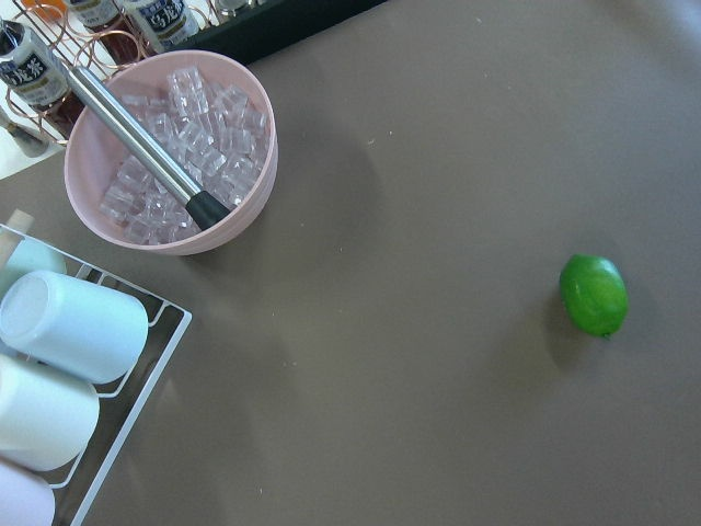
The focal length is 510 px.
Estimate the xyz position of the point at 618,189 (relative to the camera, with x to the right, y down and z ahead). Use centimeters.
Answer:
(25.4, -7.3, 48.4)

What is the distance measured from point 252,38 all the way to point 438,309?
369mm

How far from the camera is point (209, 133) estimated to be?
49.4 centimetres

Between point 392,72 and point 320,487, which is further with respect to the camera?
point 392,72

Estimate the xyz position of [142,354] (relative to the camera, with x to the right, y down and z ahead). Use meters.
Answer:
(-0.203, 0.086, 0.496)

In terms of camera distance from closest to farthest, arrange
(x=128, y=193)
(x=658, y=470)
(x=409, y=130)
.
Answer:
(x=658, y=470), (x=128, y=193), (x=409, y=130)

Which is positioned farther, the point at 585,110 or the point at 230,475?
the point at 585,110

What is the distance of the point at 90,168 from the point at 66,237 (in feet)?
0.367

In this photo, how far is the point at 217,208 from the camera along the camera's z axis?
1.457 feet

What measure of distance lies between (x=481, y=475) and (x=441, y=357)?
0.332 ft

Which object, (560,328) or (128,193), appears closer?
(560,328)

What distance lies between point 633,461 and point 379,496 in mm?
209

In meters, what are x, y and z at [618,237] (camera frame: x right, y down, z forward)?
(0.247, -0.027, 0.470)

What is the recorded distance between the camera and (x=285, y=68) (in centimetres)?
58.1

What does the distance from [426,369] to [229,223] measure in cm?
21.6

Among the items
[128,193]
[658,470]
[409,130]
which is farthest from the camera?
[409,130]

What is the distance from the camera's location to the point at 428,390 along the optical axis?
0.451 m

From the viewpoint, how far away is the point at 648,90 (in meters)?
0.511

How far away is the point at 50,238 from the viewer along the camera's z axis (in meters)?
0.555

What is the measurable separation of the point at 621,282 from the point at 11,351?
478 millimetres

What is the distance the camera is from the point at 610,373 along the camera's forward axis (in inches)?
17.13

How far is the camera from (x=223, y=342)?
1.612ft

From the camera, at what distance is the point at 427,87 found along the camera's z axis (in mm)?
547
